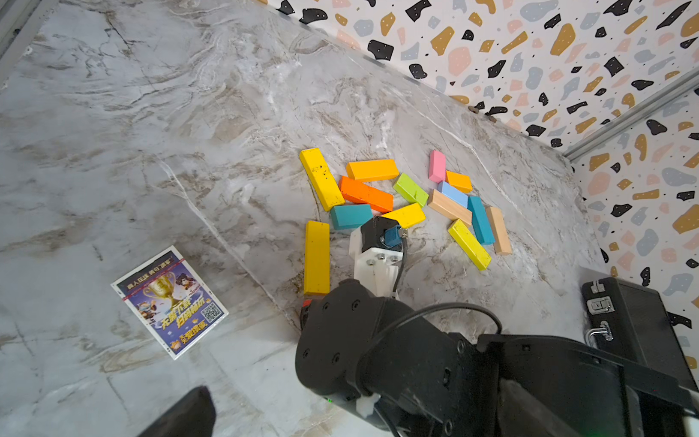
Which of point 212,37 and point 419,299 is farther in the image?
point 212,37

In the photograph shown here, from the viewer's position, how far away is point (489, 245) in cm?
53.4

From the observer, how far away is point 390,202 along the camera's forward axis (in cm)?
45.5

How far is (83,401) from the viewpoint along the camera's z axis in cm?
23.9

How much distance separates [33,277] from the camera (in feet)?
0.85

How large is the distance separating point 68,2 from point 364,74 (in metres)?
0.42

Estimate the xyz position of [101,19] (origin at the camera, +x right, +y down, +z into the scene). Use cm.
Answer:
(-31.5, -23.6, 38.9)

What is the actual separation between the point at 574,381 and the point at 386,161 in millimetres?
396

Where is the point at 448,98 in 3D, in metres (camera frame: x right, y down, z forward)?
(0.230, -0.256, 0.676)

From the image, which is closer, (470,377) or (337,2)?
(470,377)

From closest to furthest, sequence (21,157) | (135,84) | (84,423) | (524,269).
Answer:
(84,423), (21,157), (135,84), (524,269)

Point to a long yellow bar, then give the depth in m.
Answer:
[317,257], 0.364 m

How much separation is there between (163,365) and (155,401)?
0.094 feet

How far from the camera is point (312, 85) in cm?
50.3

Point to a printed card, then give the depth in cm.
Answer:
(169, 302), 27.8 cm

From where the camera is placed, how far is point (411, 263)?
442 millimetres

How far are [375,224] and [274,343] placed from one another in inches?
6.82

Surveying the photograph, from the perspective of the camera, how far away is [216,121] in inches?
15.70

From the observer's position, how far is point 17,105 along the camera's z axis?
311mm
